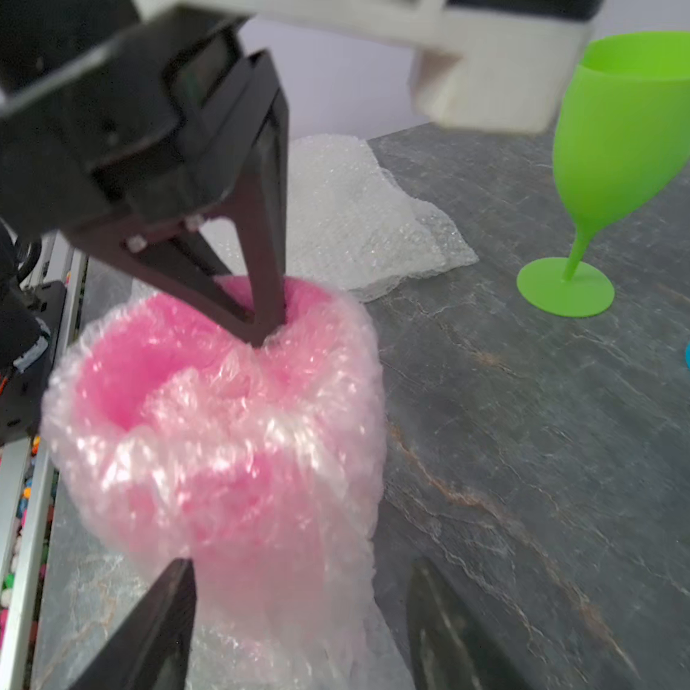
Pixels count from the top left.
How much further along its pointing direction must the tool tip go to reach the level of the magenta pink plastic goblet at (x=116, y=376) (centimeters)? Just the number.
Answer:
5.0
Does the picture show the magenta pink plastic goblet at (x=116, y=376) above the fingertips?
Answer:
yep
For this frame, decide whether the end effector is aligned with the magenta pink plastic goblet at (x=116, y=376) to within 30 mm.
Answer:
nope
